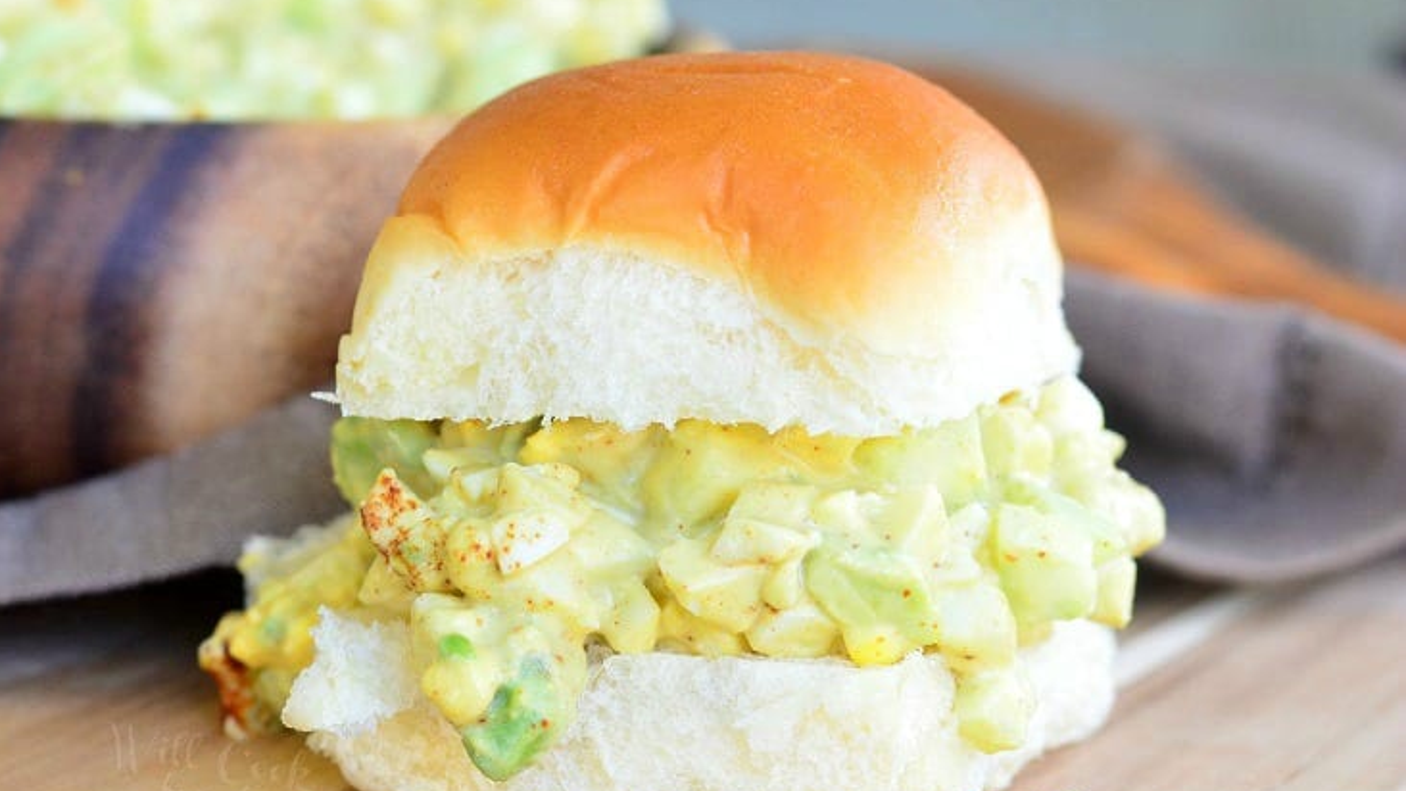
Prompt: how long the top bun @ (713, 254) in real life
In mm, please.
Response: 61

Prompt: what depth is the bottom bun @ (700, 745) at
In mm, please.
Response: 300

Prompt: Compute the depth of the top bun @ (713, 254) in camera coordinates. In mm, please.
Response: 298

